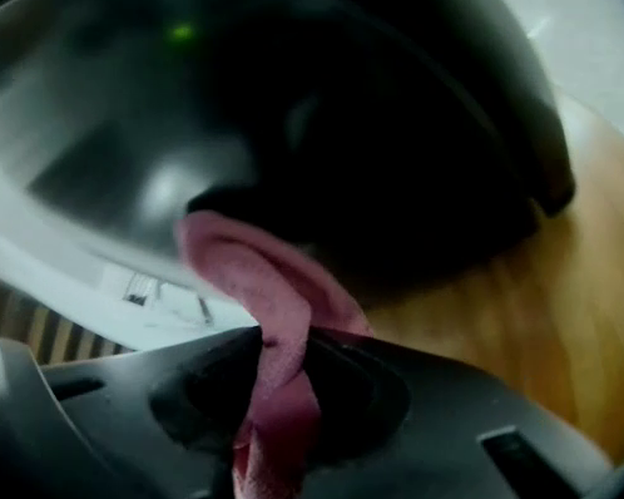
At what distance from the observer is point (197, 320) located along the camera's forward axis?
1.183 metres

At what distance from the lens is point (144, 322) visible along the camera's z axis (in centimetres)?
85.4

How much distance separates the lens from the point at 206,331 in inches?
44.88

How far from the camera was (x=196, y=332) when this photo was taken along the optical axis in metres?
1.056
